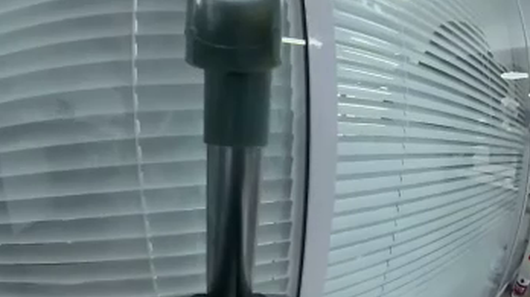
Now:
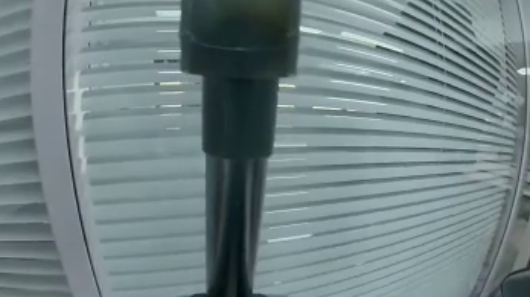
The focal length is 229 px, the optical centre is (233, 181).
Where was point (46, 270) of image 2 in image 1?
hidden
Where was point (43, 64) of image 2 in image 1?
hidden
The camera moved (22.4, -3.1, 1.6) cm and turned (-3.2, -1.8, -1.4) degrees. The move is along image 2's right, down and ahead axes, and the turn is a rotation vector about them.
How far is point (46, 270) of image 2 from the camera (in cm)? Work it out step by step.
In image 1: hidden, so can't triangulate
Depth ≈ 22.1 cm
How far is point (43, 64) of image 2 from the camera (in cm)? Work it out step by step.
In image 1: hidden, so can't triangulate
Depth ≈ 17.2 cm
